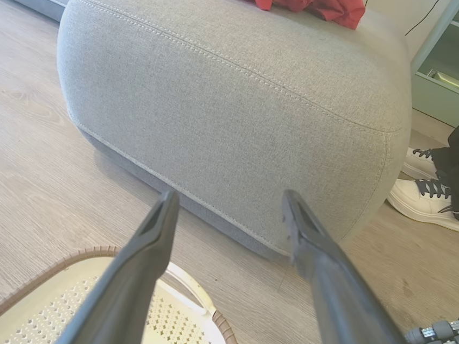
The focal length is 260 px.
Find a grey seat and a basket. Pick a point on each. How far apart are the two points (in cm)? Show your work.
Grey seat: pixel (241, 99), depth: about 31.6 cm
Basket: pixel (188, 339), depth: about 33.5 cm
Difference in the image plane: about 31.0 cm
Depth difference = 33.5 - 31.6 = 1.9 cm
Straight-line distance = sqrt(difference in the image plane^2 + depth difference^2) = sqrt(31.0^2 + 1.9^2) = 31.1 cm
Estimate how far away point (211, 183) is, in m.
0.40
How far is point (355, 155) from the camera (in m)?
0.30
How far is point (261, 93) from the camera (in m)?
0.31
